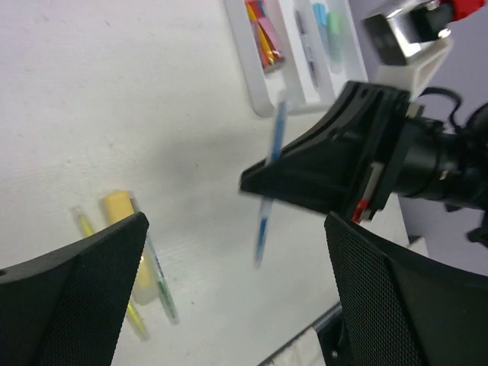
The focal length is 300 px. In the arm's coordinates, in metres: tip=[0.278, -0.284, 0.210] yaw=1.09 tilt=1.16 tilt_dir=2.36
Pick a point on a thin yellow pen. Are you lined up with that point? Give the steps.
Thin yellow pen: pixel (81, 220)
Going straight down, the gripper lands at: (129, 244)
Offset right in the image ≈ -0.046 m
Offset up in the image ≈ 0.021 m
Image right, in the arm's axes = (cos(yaw), sin(yaw)) = (cos(1.09), sin(1.09)) = (0.462, 0.887)
Image up, in the arm's axes = (-sin(yaw), cos(yaw)) = (-0.887, 0.462)
Move = offset right · image right + offset up · image up = -0.046 · (0.462, 0.887) + 0.021 · (-0.887, 0.462) = (-0.040, -0.031) m
Goal = tip + move = (0.278, -0.284) + (-0.040, -0.031) = (0.238, -0.315) m
Length of the move = √((-0.040)² + (-0.031)²) = 0.051 m
Lined up (within 0.02 m)? 0.051 ≥ 0.02, so no
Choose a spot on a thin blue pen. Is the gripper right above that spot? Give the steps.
Thin blue pen: pixel (278, 131)
Going straight down, the gripper lands at: (129, 244)
Offset right in the image ≈ 0.063 m
Offset up in the image ≈ 0.084 m
Image right, in the arm's axes = (cos(yaw), sin(yaw)) = (cos(1.09), sin(1.09)) = (0.462, 0.887)
Image up, in the arm's axes = (-sin(yaw), cos(yaw)) = (-0.887, 0.462)
Move = offset right · image right + offset up · image up = 0.063 · (0.462, 0.887) + 0.084 · (-0.887, 0.462) = (-0.045, 0.095) m
Goal = tip + move = (0.278, -0.284) + (-0.045, 0.095) = (0.233, -0.189) m
Length of the move = √((-0.045)² + 0.095²) = 0.105 m
Lined up (within 0.02 m)? 0.105 ≥ 0.02, so no
